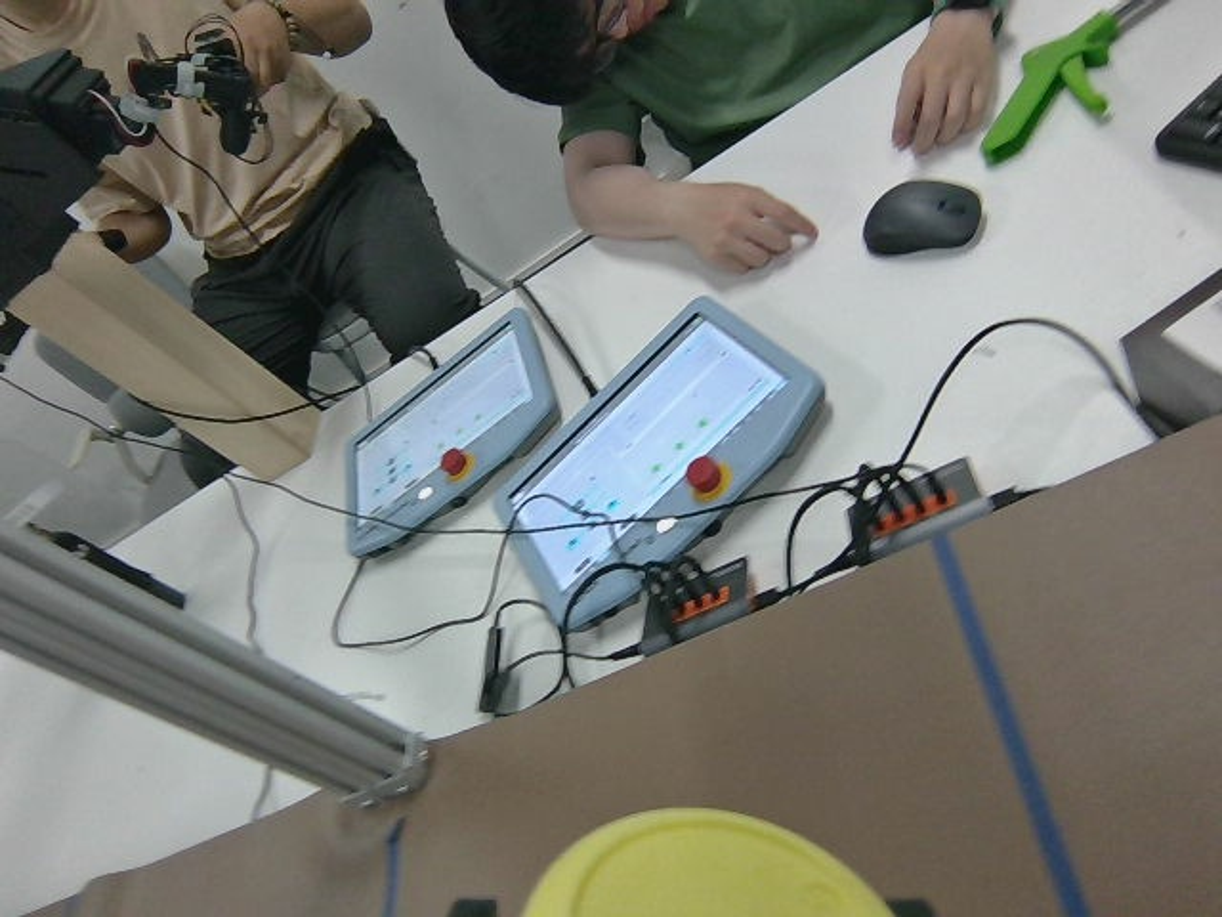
Horizontal move in the image needed to bring the yellow IKEA cup to the mouse: right.
The vertical direction in the picture that takes the mouse to the yellow IKEA cup is down.
The position of the green shirt at x=715, y=67, relative to the mouse at x=923, y=214 in the camera's left/right, up/down and forward/back directions, is 13.7 centimetres to the left, 28.2 centimetres up and 35.4 centimetres forward.
